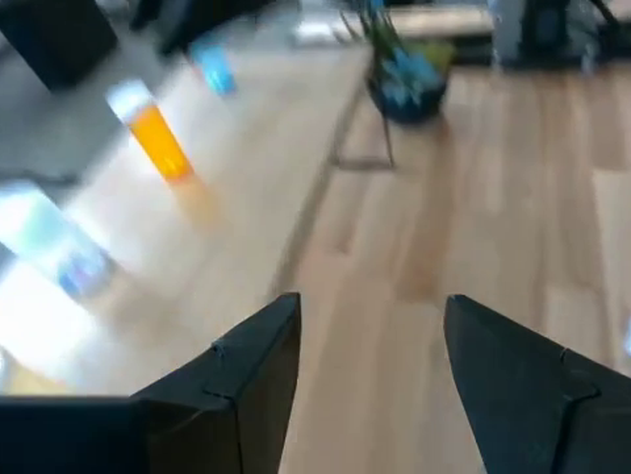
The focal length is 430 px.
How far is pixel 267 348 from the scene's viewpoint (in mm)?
74

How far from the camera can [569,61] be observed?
509mm

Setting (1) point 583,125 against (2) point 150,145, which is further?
(1) point 583,125

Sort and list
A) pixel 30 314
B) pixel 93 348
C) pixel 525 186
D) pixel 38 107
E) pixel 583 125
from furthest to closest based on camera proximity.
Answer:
1. pixel 38 107
2. pixel 583 125
3. pixel 525 186
4. pixel 30 314
5. pixel 93 348

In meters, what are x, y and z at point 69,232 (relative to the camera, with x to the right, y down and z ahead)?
(-0.142, -0.003, 0.254)

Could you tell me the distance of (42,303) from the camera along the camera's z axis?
0.27 metres

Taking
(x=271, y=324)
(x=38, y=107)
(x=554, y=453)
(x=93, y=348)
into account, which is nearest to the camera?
(x=554, y=453)

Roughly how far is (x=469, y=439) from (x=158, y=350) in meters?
0.21

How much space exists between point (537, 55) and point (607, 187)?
0.22m

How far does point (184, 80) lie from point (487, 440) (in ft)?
1.40

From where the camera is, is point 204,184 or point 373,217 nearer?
point 204,184

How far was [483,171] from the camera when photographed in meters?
0.45

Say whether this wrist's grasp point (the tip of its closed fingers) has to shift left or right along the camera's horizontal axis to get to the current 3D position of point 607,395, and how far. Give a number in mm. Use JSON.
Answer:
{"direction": "right", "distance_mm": 24}

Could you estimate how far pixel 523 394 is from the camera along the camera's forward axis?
69 mm

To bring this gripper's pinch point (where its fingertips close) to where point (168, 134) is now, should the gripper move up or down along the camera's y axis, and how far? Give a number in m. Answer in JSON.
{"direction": "up", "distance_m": 0.092}

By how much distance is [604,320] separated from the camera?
0.31 meters

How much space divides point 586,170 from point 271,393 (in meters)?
0.45

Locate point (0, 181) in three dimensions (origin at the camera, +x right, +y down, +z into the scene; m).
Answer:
(-1.731, -0.307, 2.440)

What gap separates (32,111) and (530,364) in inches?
140.60

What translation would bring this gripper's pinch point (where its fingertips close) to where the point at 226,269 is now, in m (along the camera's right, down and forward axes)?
(-0.068, -0.001, 0.141)

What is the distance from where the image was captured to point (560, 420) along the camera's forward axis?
2.34 inches

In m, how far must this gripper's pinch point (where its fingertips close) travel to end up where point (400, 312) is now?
0.27

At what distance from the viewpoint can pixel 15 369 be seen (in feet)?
0.79

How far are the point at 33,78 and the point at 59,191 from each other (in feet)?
5.43

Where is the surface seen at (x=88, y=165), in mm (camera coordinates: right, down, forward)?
(-1199, -380, 2327)

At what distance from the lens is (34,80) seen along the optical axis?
3276mm

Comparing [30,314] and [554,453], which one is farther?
[30,314]
